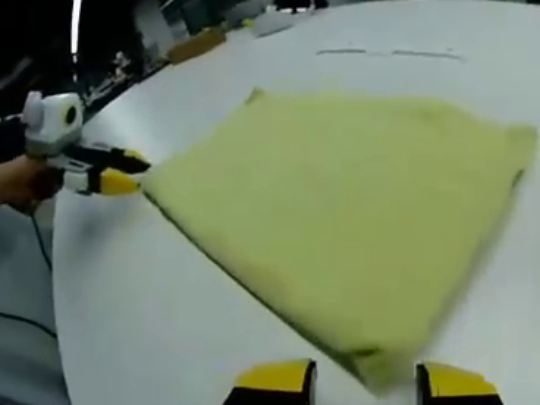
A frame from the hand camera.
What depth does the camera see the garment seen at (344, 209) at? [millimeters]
203 millimeters

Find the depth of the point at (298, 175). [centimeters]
25.3 centimeters

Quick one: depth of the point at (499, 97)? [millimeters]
235 millimeters

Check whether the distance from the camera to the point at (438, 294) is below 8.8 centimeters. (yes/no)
no

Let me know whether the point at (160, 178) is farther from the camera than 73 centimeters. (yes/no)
no

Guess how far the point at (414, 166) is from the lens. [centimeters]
20.0 centimeters

